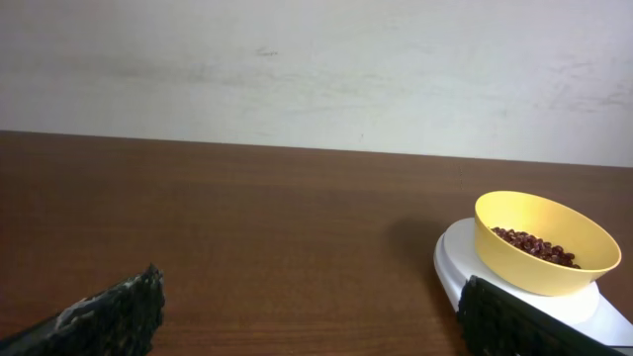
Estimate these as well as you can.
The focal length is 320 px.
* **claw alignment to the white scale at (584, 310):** 9.4 inches to the right, 6.3 inches down.
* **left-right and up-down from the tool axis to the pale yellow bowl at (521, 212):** 9.1 inches to the right, 4.7 inches down.
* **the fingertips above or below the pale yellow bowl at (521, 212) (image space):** Below.
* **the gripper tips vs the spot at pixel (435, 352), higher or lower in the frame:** Higher.
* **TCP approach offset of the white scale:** 5.3 inches.
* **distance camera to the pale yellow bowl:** 14.1 inches.
